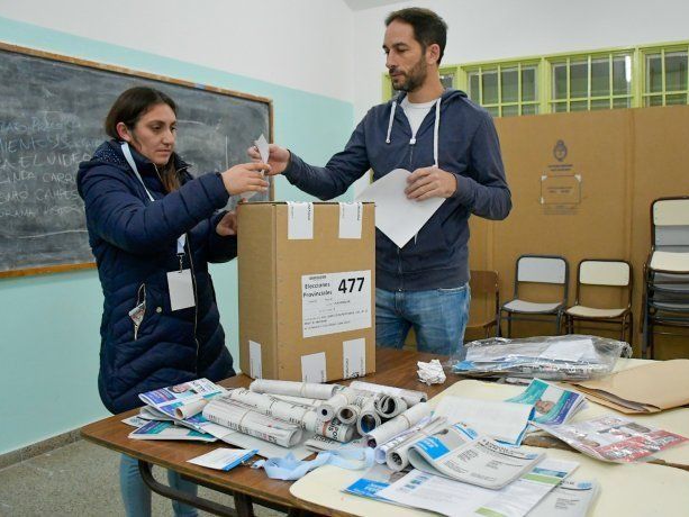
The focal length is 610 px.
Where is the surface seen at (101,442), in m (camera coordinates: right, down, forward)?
(-0.44, 0.33, 1.11)

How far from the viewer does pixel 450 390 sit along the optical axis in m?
1.33

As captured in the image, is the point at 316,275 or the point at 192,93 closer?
the point at 316,275

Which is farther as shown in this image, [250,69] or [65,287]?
[250,69]

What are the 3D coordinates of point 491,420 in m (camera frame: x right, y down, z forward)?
(0.27, 0.30, 1.12)

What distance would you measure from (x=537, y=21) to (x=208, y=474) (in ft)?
15.3

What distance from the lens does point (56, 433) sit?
2968 mm

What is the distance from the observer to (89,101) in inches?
118

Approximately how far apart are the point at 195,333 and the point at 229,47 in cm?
286

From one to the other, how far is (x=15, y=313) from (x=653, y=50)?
4.50m

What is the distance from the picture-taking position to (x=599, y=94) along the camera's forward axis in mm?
4699

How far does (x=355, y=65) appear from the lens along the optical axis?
5.43 meters

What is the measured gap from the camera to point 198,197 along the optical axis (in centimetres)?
131

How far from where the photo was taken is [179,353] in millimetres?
1493

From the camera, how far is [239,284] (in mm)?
1451

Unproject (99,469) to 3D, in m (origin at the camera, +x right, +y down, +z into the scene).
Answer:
(-1.10, 0.94, 2.74)

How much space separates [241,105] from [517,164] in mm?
2144

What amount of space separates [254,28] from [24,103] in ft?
6.04

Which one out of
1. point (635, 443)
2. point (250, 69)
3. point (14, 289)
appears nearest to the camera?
point (635, 443)

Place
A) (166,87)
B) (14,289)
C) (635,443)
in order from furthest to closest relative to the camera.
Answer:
(166,87), (14,289), (635,443)

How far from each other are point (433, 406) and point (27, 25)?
259 centimetres

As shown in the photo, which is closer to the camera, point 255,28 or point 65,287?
point 65,287

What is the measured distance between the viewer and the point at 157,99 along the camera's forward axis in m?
1.59
